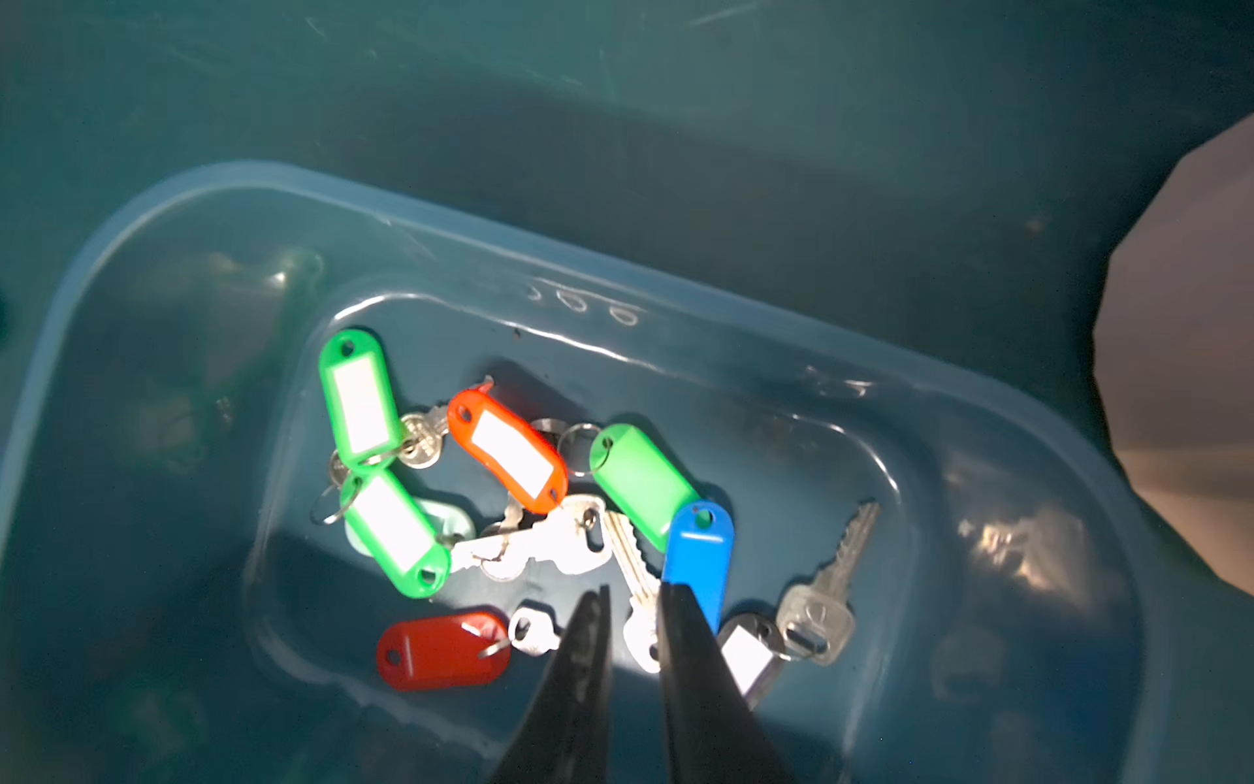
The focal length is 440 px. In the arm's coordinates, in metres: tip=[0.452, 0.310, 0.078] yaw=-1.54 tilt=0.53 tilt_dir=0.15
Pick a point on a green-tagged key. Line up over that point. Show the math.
Green-tagged key: at (637, 477)
Where the gripper would land: (651, 550)
Gap right in the picture: about -0.005 m
Gap up in the picture: about 0.023 m
Picture right, in the arm's axes = (cos(yaw), sin(yaw)) = (cos(-1.54), sin(-1.54)) = (0.031, -1.000)
Picture up, in the arm's axes = (-sin(yaw), cos(yaw)) = (1.000, 0.031)
Move = gap right * picture right + gap up * picture up = -0.005 * (0.031, -1.000) + 0.023 * (1.000, 0.031) = (0.023, 0.006) m
Goal = tip + move = (0.452, 0.310) + (0.023, 0.006) = (0.475, 0.316) m
Length of the move = sqrt(0.023^2 + 0.006^2) = 0.024 m
Lined up to begin with (within 0.02 m)? 0.024 >= 0.02, so no
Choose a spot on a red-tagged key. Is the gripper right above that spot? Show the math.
Red-tagged key: at (446, 651)
Where the gripper would land: (651, 550)
Gap right in the picture: about -0.072 m
Gap up in the picture: about -0.034 m
Picture right, in the arm's axes = (cos(yaw), sin(yaw)) = (cos(-1.54), sin(-1.54)) = (0.031, -1.000)
Picture up, in the arm's axes = (-sin(yaw), cos(yaw)) = (1.000, 0.031)
Move = gap right * picture right + gap up * picture up = -0.072 * (0.031, -1.000) + (-0.034) * (1.000, 0.031) = (-0.036, 0.071) m
Goal = tip + move = (0.452, 0.310) + (-0.036, 0.071) = (0.416, 0.381) m
Length of the move = sqrt((-0.036)^2 + 0.071^2) = 0.080 m
Lined up (within 0.02 m)? 0.080 >= 0.02, so no
